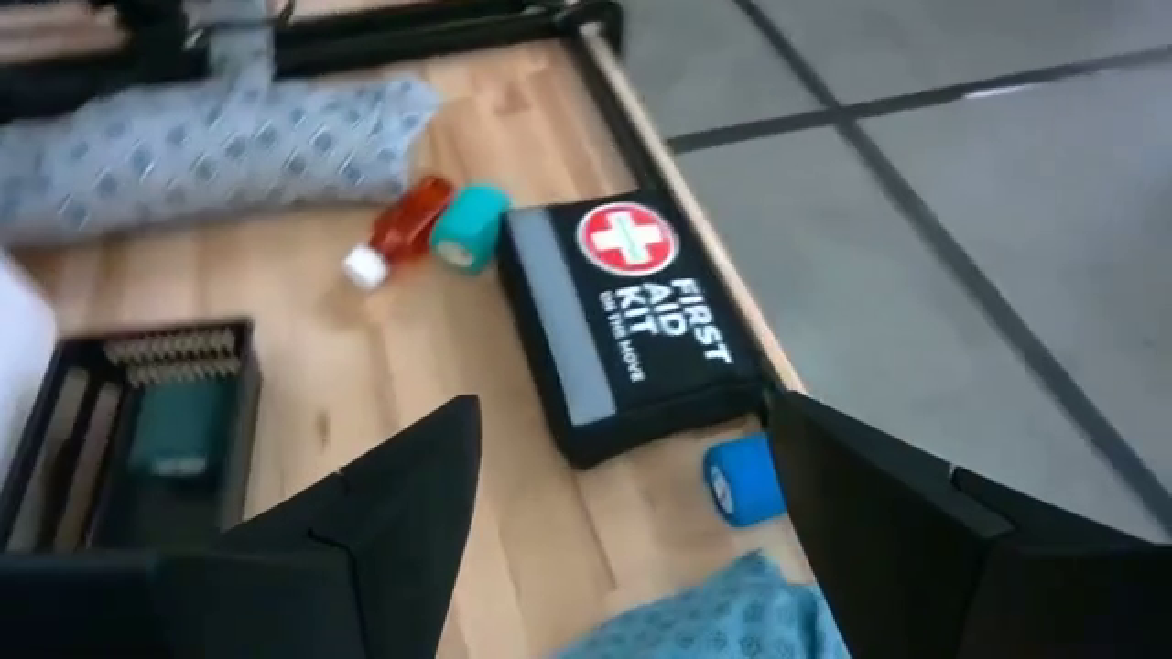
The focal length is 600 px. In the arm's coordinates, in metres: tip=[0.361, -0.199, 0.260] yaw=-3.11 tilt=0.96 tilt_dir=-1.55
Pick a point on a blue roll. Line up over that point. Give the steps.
Blue roll: pixel (738, 460)
Going straight down, the gripper lands at: (599, 628)
Offset right in the image: about 0.080 m
Offset up in the image: about 0.083 m
Image right, in the arm's axes = (cos(yaw), sin(yaw)) = (cos(-3.11), sin(-3.11)) = (-1.000, -0.032)
Image up, in the arm's axes = (-sin(yaw), cos(yaw)) = (0.032, -1.000)
Move = offset right * image right + offset up * image up = 0.080 * (-1.000, -0.032) + 0.083 * (0.032, -1.000) = (-0.077, -0.086) m
Goal = tip + move = (0.361, -0.199) + (-0.077, -0.086) = (0.284, -0.285) m
Distance to move = sqrt((-0.077)^2 + (-0.086)^2) = 0.115 m
Lined up already (within 0.02 m)? 0.115 >= 0.02, so no
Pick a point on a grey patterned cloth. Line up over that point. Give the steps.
Grey patterned cloth: pixel (226, 145)
Going straight down, the gripper lands at: (599, 628)
Offset right in the image: about -0.265 m
Offset up in the image: about 0.297 m
Image right, in the arm's axes = (cos(yaw), sin(yaw)) = (cos(-3.11), sin(-3.11)) = (-1.000, -0.032)
Image up, in the arm's axes = (-sin(yaw), cos(yaw)) = (0.032, -1.000)
Move = offset right * image right + offset up * image up = -0.265 * (-1.000, -0.032) + 0.297 * (0.032, -1.000) = (0.275, -0.289) m
Goal = tip + move = (0.361, -0.199) + (0.275, -0.289) = (0.636, -0.488) m
Distance to move = sqrt(0.275^2 + (-0.289)^2) = 0.399 m
Lined up already (within 0.02 m)? 0.399 >= 0.02, so no
